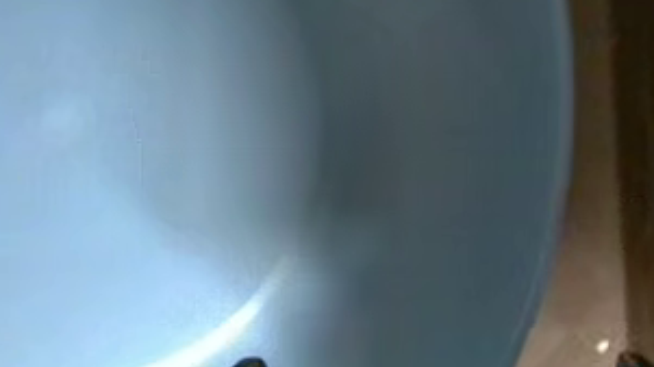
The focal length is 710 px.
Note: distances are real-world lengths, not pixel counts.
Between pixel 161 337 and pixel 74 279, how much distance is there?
0.023m

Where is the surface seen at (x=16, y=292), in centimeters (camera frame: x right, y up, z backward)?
(-6.6, -2.3, -16.3)

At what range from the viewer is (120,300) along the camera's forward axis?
16.0cm

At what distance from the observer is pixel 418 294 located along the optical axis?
130 mm

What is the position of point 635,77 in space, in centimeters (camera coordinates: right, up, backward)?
(6.8, 2.3, -14.7)

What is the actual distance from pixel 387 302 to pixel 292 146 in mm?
42

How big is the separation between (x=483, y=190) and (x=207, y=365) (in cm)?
7.3

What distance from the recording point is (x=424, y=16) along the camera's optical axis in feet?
0.452

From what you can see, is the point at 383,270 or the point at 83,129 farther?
the point at 83,129

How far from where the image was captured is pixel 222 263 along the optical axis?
0.517ft

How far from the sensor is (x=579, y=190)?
15.0 cm

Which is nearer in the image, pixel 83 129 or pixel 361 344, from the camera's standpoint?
pixel 361 344

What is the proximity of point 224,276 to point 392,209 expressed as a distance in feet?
0.131

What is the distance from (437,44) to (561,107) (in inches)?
1.48

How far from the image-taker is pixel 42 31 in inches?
6.51

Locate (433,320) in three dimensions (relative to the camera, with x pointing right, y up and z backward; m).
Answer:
(0.019, -0.024, -0.123)

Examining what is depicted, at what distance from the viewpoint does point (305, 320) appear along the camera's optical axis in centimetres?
15.0

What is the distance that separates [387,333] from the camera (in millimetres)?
133

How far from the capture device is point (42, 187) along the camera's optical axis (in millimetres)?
164

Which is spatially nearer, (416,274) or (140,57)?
(416,274)

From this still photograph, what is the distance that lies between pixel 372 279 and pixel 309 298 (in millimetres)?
16
